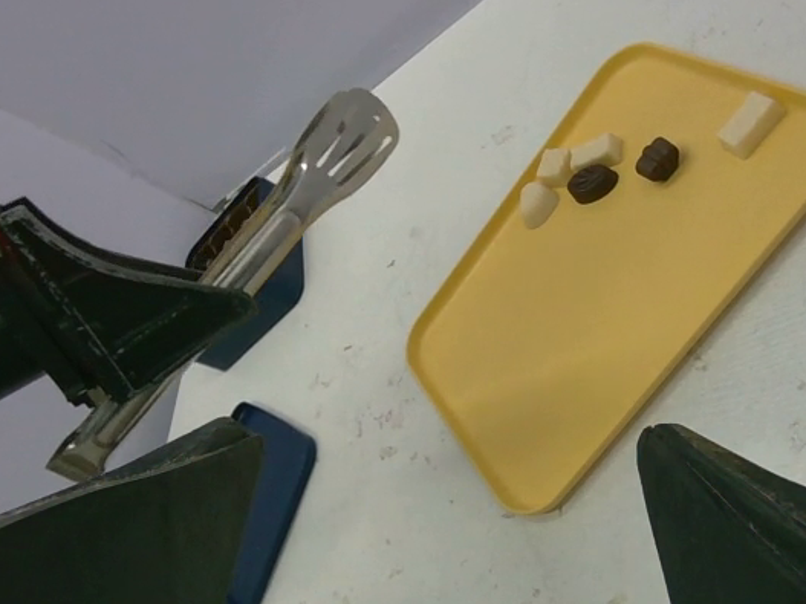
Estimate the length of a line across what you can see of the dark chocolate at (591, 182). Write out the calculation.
True span ≈ 3.3 cm
Opposite edges: (571, 193), (615, 171)
Apparent span = √((615 - 571)² + (193 - 171)²) = 49 px
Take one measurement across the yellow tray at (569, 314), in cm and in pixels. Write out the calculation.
True span ≈ 30.8 cm
Opposite edges: (457, 435), (756, 77)
Apparent span = √((756 - 457)² + (435 - 77)²) = 466 px
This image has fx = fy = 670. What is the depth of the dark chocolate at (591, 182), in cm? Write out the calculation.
Distance = focal length · true span / apparent span = 670 · 3.3 / 49 = 45.1 cm
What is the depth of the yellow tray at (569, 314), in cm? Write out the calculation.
Distance = focal length · true span / apparent span = 670 · 30.8 / 466 = 44.3 cm
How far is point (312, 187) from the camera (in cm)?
36.4
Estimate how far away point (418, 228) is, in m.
0.632
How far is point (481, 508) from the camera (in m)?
0.459
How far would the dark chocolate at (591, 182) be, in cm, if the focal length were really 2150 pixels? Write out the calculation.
Distance = focal length · true span / apparent span = 2150 · 3.3 / 49 = 144.8 cm
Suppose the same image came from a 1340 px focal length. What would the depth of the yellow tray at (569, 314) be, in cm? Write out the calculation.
Distance = focal length · true span / apparent span = 1340 · 30.8 / 466 = 88.6 cm
